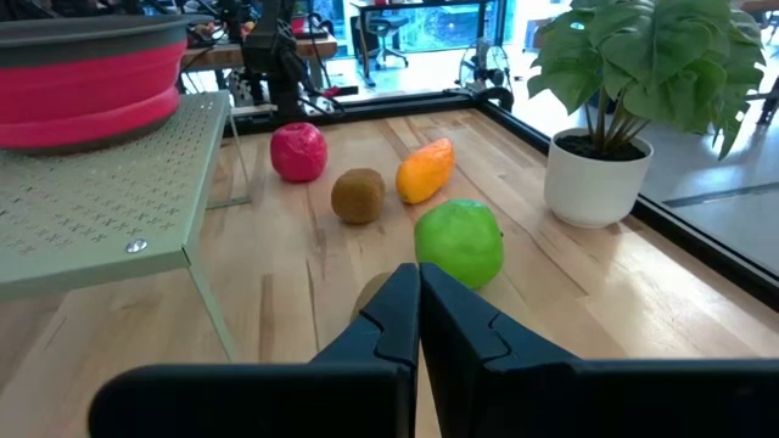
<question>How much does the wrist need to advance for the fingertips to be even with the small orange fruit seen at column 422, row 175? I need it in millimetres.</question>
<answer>353</answer>
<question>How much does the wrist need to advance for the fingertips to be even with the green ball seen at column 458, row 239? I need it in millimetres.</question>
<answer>188</answer>
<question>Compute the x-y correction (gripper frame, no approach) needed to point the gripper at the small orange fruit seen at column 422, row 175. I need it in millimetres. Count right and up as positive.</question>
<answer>(31, -62)</answer>
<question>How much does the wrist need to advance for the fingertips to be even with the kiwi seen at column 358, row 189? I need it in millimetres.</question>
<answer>309</answer>
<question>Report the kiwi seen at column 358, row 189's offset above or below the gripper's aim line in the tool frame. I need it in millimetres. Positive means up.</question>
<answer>-65</answer>
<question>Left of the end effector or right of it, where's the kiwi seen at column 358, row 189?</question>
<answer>left</answer>
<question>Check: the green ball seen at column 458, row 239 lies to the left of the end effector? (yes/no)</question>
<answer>no</answer>
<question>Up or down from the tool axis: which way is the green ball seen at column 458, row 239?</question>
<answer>down</answer>
